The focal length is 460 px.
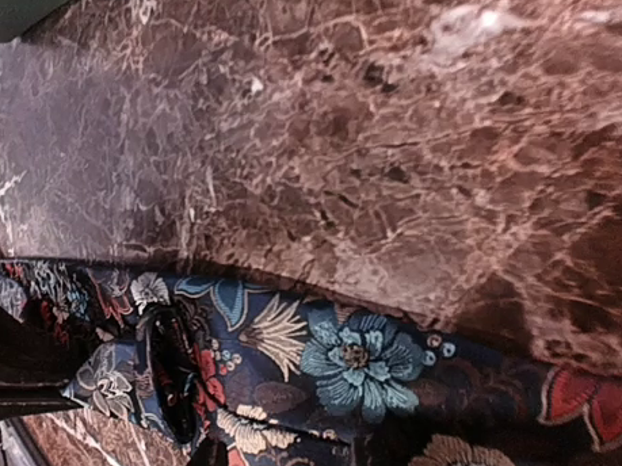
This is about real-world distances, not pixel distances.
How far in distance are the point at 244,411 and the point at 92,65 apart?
0.150m

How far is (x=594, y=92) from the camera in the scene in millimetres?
65

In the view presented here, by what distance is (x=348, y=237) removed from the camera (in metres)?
0.100

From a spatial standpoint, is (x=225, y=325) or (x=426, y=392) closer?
(x=426, y=392)

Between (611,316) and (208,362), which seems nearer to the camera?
(611,316)

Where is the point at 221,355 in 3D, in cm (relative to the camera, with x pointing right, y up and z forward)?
(-2.4, -3.3, 12.0)

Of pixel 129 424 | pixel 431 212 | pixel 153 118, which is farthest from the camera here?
pixel 129 424

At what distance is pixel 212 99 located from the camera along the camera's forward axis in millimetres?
124

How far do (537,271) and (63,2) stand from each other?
218 mm

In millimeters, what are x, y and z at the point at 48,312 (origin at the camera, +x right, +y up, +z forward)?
(-133, -41, 208)

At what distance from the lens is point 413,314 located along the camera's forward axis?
0.092m

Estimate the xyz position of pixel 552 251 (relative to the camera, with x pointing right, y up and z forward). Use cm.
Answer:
(4.2, -0.3, 7.3)

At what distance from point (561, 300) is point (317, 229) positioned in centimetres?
5.5

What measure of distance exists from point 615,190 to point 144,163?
5.44 inches

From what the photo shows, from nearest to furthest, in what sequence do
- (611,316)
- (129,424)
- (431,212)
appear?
(611,316) → (431,212) → (129,424)

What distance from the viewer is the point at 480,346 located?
82 mm

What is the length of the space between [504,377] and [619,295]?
0.084ft

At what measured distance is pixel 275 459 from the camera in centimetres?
11.2

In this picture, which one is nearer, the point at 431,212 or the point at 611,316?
the point at 611,316

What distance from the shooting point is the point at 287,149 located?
10.9 centimetres

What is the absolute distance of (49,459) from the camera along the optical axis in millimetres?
319

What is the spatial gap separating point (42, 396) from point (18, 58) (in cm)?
22.0

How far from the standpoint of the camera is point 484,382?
0.080 metres
